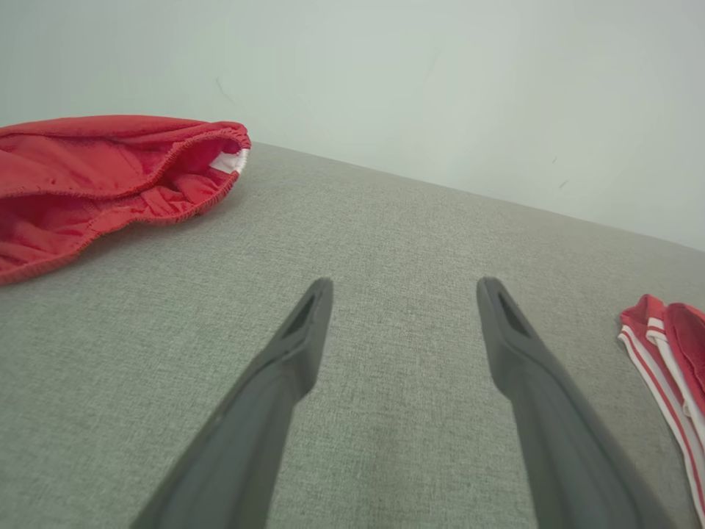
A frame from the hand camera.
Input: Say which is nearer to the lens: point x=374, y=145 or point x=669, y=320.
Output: point x=669, y=320
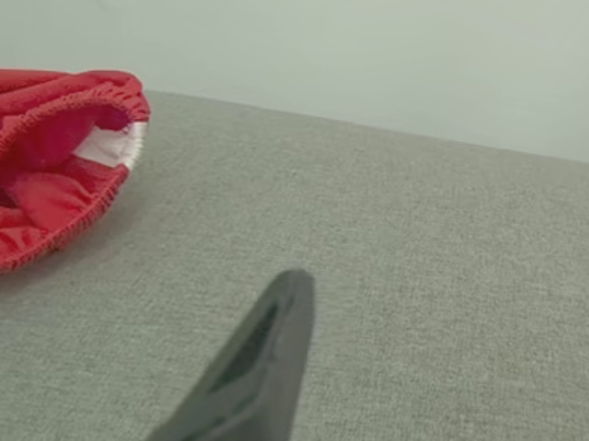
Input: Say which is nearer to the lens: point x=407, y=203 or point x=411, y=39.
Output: point x=407, y=203
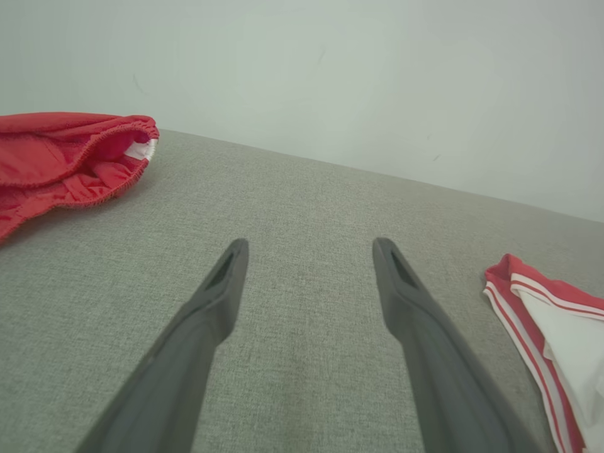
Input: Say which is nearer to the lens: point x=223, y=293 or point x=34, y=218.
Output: point x=223, y=293
